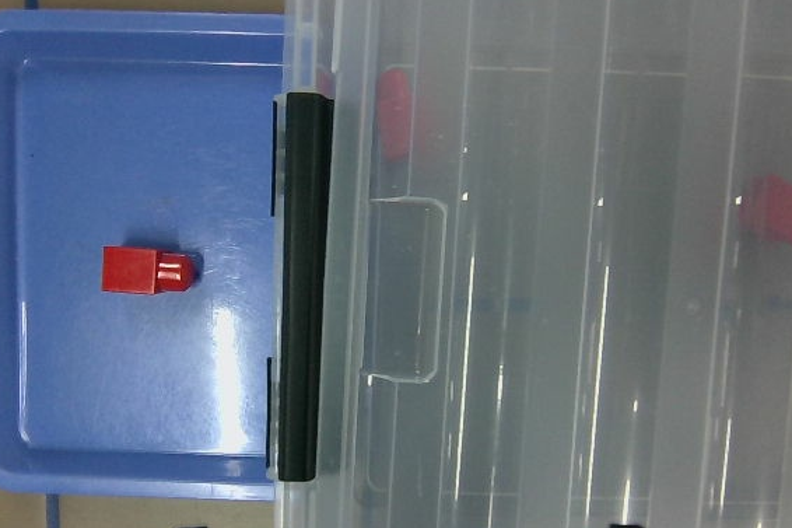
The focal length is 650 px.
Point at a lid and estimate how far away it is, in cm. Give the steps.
Location: (116, 128)
Opposite edges: (112, 493), (123, 13)
Size in pixels = sqrt((123 - 112)^2 + (493 - 13)^2) = 480 px
Real size ≈ 33.3 cm
Distance from the camera = focal length * real size / size in pixels = 650 * 33.3 / 480 = 45.1 cm
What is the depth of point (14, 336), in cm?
47.1
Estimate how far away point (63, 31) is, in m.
0.44
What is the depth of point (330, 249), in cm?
29.9
